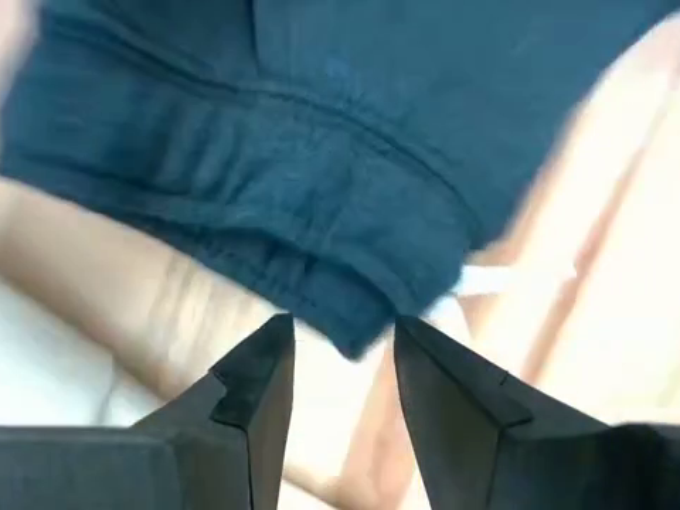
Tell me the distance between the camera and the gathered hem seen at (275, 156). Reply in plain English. Estimated at 149 millimeters.
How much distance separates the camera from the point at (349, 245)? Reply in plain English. 163 millimeters from the camera.
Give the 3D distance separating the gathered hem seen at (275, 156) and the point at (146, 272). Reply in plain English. 56 millimeters or so.
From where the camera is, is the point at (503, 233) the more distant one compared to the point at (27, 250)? yes
